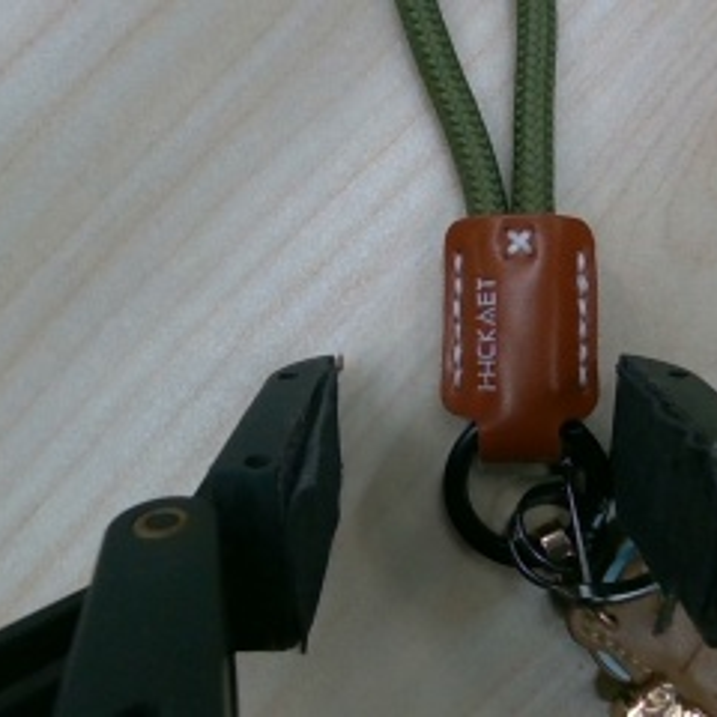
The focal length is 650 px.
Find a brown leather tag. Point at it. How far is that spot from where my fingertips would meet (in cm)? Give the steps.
Where the fingertips would meet: at (486, 395), depth ≈ 11.2 cm
Brown leather tag: at (521, 306), depth ≈ 10.3 cm
Forward = object depth - fingertip depth = 10.3 - 11.2 = -0.9 cm
Right of the fingertips ≈ 0.5 cm
Down from the fingertips ≈ -1.5 cm
Total distance = √(forward² + right² + down²) = √((-0.9)² + 0.5² + (-1.5)²) = 1.8 cm
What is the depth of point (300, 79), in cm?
11.8
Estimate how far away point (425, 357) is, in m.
0.117
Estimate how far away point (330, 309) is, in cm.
11.7
